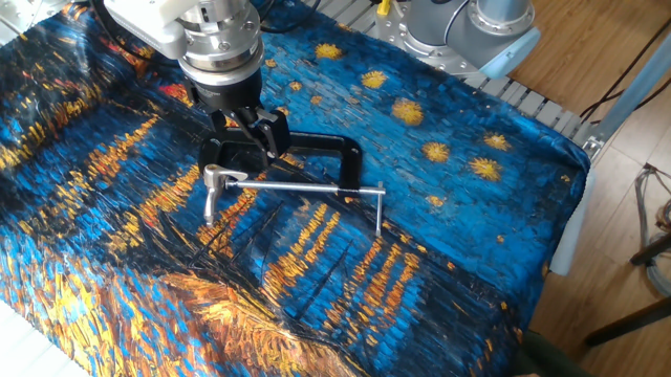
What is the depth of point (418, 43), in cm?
99.8
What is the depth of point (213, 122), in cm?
63.2
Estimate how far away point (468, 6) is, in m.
0.883
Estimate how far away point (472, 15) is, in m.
0.844
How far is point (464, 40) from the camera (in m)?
0.891
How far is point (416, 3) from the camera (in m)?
0.938
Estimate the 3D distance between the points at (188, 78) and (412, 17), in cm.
55.9
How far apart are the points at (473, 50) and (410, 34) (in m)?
0.168
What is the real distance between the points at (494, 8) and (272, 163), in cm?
46.6
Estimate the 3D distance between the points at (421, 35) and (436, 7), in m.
0.075
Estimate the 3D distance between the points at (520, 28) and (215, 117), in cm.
53.8
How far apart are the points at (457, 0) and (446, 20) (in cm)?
3.9
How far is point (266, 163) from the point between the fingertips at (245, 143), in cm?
5.1
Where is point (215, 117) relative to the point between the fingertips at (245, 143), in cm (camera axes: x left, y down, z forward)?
3.7, -3.3, -1.5
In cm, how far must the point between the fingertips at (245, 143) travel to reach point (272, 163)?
5.6
